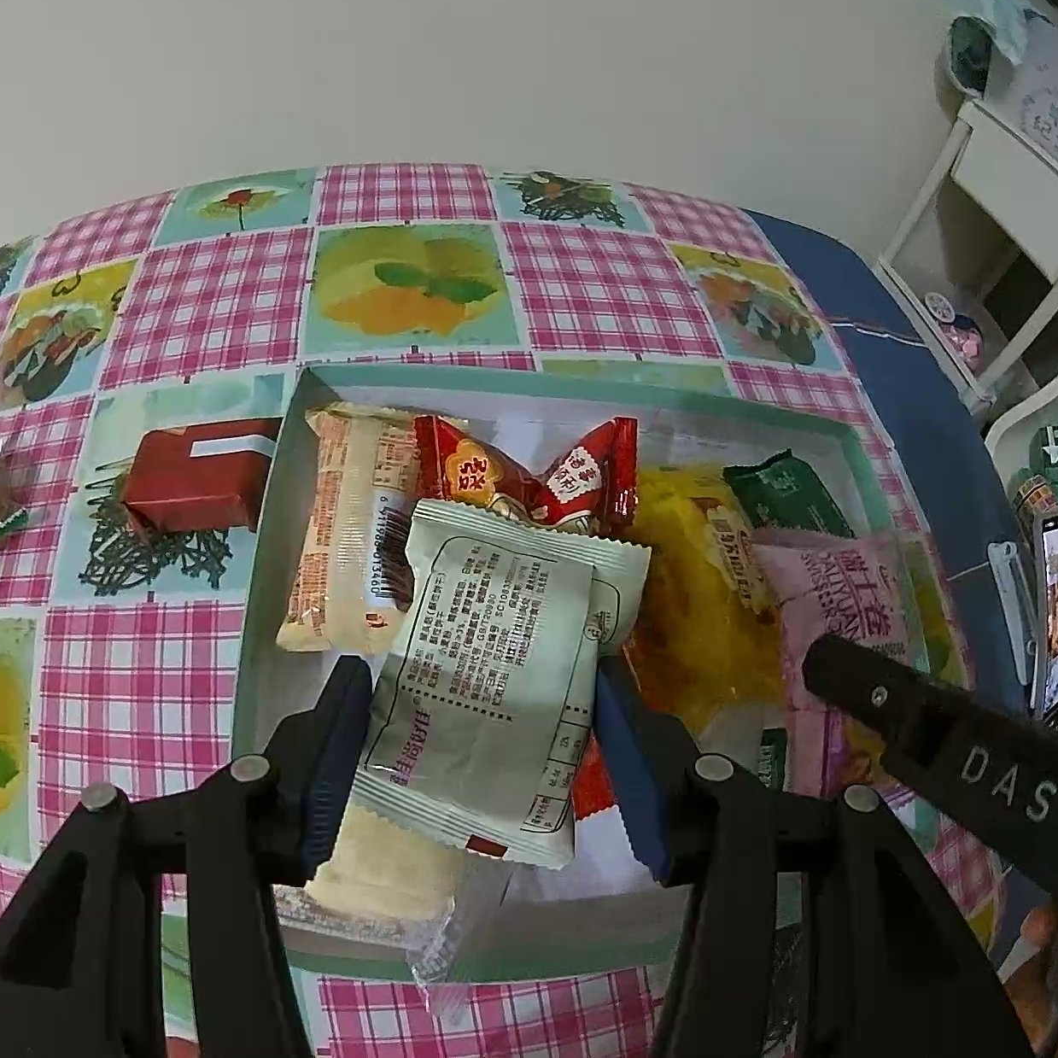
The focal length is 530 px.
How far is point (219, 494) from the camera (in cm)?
18.7
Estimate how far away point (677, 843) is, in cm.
6.3
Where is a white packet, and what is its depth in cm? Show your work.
Pixel: (480, 713)
Edges: (385, 658), (592, 707)
Apparent size = √((592 − 385)² + (707 − 658)²) = 213 px
Real size ≈ 4.9 cm
Distance = focal length × real size ÷ apparent size = 530 × 4.9 ÷ 213 = 12.2 cm
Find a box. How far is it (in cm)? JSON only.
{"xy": [565, 920], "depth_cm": 15.1}
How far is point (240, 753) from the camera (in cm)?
14.6
